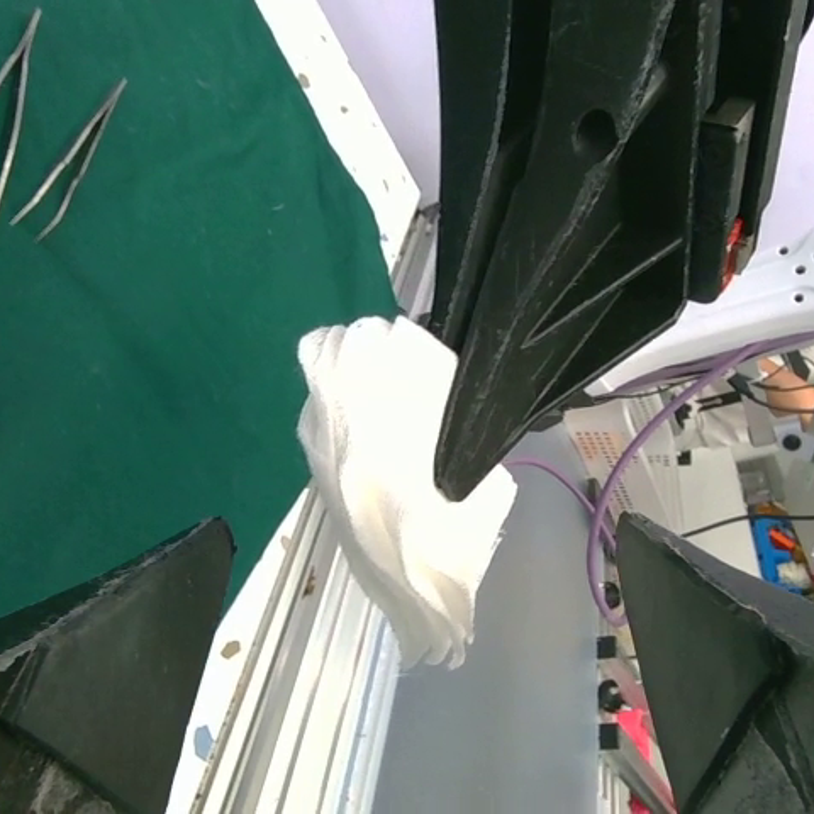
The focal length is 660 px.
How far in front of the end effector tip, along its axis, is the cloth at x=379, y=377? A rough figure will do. 1 centimetre
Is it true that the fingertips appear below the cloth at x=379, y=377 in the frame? yes
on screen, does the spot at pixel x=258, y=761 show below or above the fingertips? below
